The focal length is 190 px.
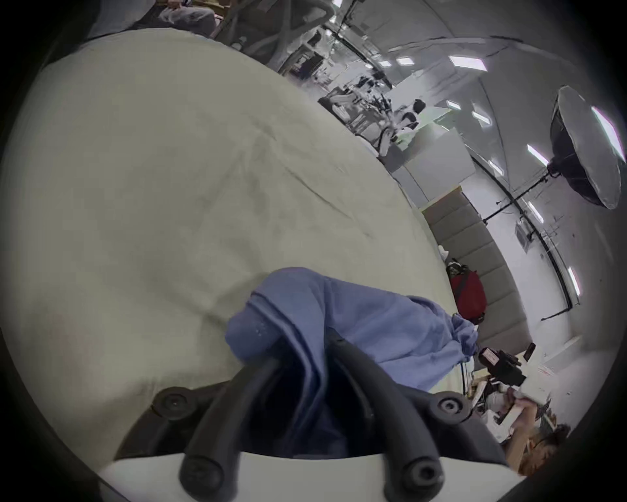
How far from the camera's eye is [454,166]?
8.084 ft

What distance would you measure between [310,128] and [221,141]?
0.854 ft

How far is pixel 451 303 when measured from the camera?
575mm

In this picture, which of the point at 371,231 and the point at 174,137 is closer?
the point at 174,137

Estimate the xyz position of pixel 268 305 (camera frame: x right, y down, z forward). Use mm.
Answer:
(-22, 25, 84)

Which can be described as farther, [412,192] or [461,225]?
[412,192]

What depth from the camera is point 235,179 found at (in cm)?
13.0

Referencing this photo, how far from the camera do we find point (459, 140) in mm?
2117

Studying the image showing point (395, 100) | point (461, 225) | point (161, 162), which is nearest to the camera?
point (161, 162)

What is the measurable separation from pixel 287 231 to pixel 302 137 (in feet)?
0.723

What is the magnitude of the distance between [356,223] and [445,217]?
3.786 ft

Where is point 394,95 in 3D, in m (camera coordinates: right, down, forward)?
(2.295, -4.458, 3.748)

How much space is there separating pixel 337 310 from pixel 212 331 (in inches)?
3.18

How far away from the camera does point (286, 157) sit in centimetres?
20.2

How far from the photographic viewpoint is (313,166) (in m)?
0.241

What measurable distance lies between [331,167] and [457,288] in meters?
0.854

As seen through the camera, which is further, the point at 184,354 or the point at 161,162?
the point at 161,162

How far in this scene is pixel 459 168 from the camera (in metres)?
2.456

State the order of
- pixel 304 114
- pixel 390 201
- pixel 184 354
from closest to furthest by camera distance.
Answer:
pixel 184 354 < pixel 304 114 < pixel 390 201

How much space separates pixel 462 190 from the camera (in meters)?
0.998

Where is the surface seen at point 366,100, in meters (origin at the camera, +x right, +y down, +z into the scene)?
(0.969, -2.794, 2.620)

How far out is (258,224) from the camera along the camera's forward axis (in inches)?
4.96

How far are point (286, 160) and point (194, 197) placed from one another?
12.8 centimetres
